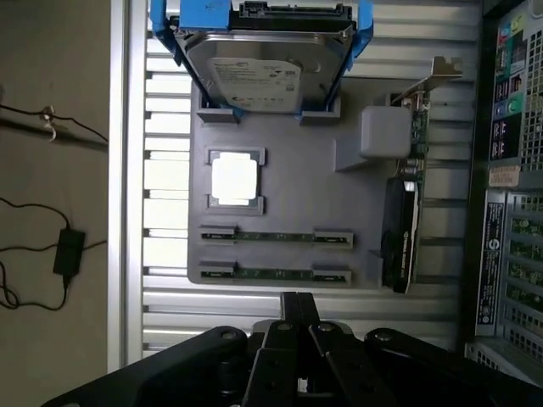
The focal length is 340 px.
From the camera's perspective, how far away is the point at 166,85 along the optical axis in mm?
336

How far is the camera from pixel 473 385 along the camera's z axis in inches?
3.12

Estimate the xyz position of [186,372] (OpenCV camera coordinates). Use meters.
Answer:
(-0.023, 0.044, 0.088)

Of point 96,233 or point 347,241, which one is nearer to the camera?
point 347,241

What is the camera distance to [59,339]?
1.238 m

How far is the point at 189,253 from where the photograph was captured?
0.334 meters

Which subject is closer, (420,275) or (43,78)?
(420,275)

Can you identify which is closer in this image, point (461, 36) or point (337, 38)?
point (337, 38)

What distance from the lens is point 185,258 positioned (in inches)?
13.39

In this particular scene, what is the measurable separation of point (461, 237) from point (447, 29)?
0.208 metres

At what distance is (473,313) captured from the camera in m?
0.321

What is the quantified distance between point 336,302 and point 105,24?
131.7 centimetres

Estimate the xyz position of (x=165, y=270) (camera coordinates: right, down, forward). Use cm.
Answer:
(-10.8, 6.5, 34.4)

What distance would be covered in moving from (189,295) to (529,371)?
0.995ft

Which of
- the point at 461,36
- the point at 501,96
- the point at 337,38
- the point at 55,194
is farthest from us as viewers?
the point at 55,194

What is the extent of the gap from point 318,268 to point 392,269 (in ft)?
0.234

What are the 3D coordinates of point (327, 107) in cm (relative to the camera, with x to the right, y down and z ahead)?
(5.0, -9.0, 29.8)

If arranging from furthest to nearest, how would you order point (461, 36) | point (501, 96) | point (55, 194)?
point (55, 194) → point (461, 36) → point (501, 96)

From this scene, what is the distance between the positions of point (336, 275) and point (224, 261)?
109 mm

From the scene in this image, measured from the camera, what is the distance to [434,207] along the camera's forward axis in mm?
336

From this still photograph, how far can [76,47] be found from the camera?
1196 millimetres

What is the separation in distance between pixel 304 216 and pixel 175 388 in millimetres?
251

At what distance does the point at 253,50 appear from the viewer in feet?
0.632
